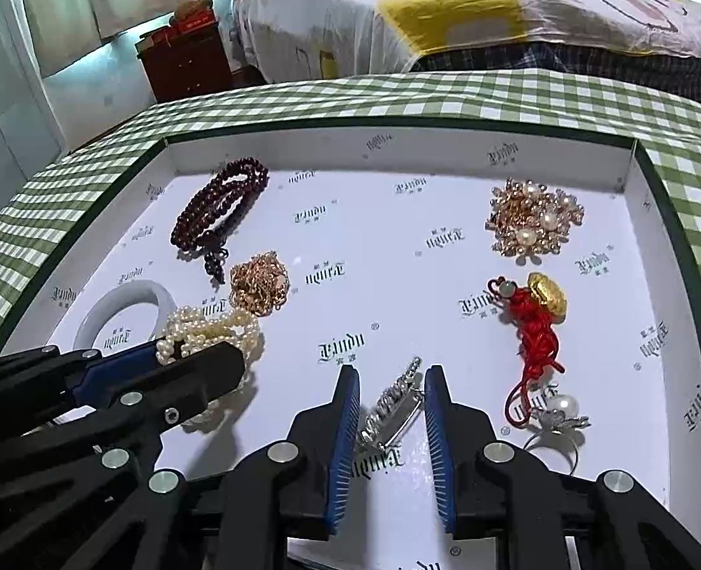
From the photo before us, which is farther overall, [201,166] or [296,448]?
[201,166]

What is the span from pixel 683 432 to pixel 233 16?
2.482m

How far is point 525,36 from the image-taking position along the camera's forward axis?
1.479ft

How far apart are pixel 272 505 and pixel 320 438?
24mm

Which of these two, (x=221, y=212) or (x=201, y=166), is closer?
(x=221, y=212)

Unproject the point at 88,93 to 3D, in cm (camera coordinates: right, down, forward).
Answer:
(-171.1, -118.6, 185.9)

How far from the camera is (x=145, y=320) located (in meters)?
0.190

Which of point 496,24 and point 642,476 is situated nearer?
point 642,476

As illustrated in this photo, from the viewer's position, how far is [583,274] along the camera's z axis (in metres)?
0.154

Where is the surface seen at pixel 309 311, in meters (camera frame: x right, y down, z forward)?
(-0.018, 0.012, 0.173)

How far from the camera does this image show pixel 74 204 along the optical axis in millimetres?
332

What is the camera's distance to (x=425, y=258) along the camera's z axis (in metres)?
0.180

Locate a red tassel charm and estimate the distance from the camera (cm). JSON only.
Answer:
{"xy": [534, 326], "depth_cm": 13.2}

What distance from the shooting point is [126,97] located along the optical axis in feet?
6.569

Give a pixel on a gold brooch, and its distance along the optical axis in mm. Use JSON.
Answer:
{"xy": [534, 217], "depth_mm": 171}

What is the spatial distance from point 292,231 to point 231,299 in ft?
0.172

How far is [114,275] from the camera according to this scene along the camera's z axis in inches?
8.83

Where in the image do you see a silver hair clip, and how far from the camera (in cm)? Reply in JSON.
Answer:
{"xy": [388, 412], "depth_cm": 12.9}

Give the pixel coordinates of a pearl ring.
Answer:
(556, 421)

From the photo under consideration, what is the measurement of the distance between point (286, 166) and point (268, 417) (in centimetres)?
17.4

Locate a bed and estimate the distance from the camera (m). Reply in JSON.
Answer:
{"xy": [488, 18], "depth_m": 0.428}

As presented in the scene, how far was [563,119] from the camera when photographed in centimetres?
24.1
